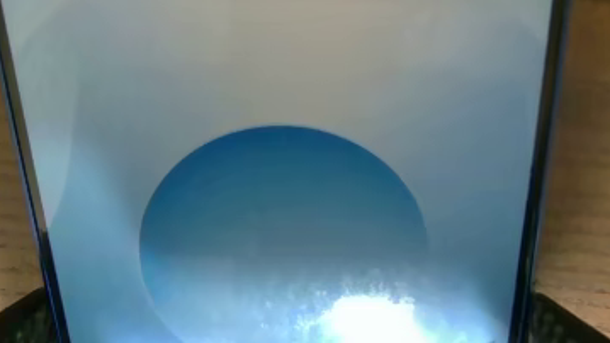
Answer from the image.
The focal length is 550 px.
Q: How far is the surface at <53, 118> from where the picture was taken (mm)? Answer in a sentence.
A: The surface at <53, 118> sits about 79 mm away.
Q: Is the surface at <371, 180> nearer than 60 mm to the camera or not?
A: no
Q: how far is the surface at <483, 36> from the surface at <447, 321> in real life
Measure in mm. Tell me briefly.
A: Close to 47 mm.
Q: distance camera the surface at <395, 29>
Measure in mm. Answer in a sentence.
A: It's 74 mm away.
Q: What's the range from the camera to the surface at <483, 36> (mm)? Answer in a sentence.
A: It's about 76 mm away.
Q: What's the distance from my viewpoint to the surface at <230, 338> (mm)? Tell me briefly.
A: Around 94 mm.
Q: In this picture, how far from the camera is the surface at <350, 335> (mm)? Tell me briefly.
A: Depth: 94 mm.
